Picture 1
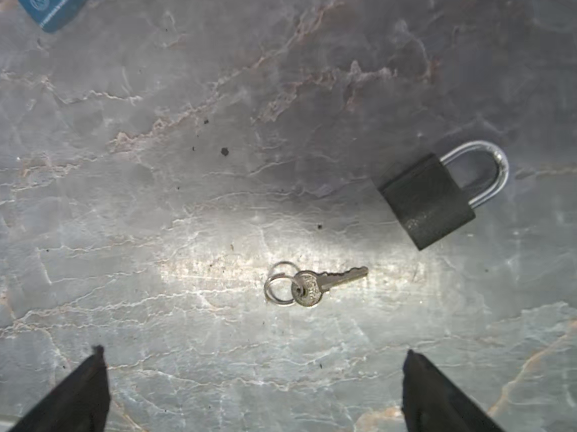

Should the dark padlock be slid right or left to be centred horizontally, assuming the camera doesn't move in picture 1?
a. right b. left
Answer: b
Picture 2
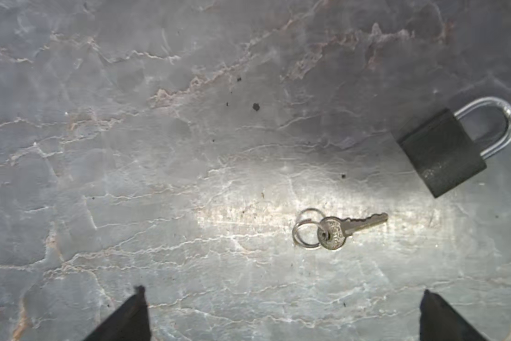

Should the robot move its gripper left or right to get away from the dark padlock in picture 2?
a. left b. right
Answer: a
